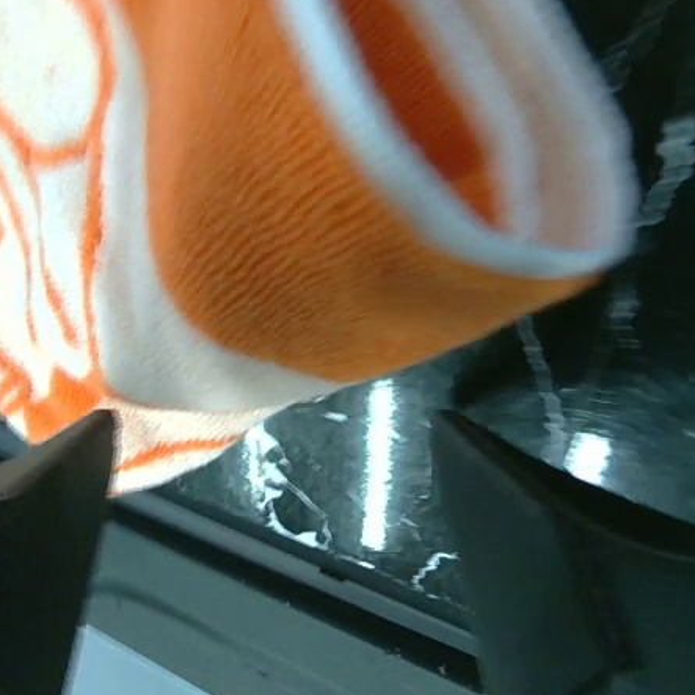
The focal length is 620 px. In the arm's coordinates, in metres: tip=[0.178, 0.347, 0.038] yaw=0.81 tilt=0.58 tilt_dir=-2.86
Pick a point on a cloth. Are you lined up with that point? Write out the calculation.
Cloth: pixel (189, 198)
Spot straight below the gripper: (320, 372)
Offset right in the image ≈ 0.002 m
Offset up in the image ≈ 0.066 m
Image right, in the arm's axes = (cos(yaw), sin(yaw)) = (cos(0.81), sin(0.81)) = (0.689, 0.724)
Image up, in the arm's axes = (-sin(yaw), cos(yaw)) = (-0.724, 0.689)
Move = offset right × image right + offset up × image up = 0.002 × (0.689, 0.724) + 0.066 × (-0.724, 0.689) = (-0.046, 0.047) m
Target = tip + move = (0.178, 0.347) + (-0.046, 0.047) = (0.132, 0.394) m
Length of the move = √((-0.046)² + 0.047²) = 0.066 m
Lined up (within 0.02 m)? 0.066 ≥ 0.02, so no
